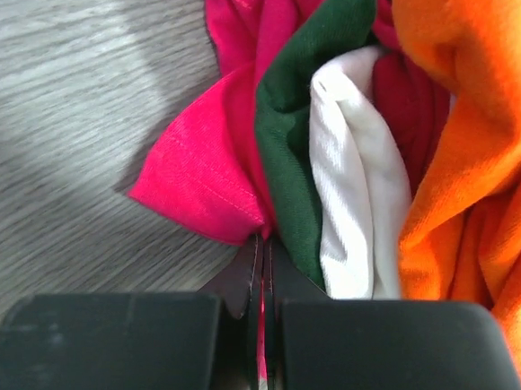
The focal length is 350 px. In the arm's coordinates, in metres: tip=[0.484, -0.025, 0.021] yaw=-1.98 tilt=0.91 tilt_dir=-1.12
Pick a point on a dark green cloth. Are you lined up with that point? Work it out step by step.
Dark green cloth: at (295, 150)
Spot straight below the gripper: (263, 245)
Error right in the image ≈ -0.012 m (measured parallel to the ground, though from here the point appears right of the landing spot)
Error up in the image ≈ 0.042 m
Image right, in the arm's axes = (cos(yaw), sin(yaw)) = (cos(-1.98), sin(-1.98)) = (-0.398, -0.917)
Image up, in the arm's axes = (-sin(yaw), cos(yaw)) = (0.917, -0.398)
Move = error right × image right + error up × image up = -0.012 × (-0.398, -0.917) + 0.042 × (0.917, -0.398) = (0.043, -0.006) m
Goal = tip + move = (0.484, -0.025) + (0.043, -0.006) = (0.527, -0.031) m
Distance to move = √(0.043² + (-0.006)²) = 0.043 m
Lined up (within 0.02 m)? 0.043 ≥ 0.02, so no
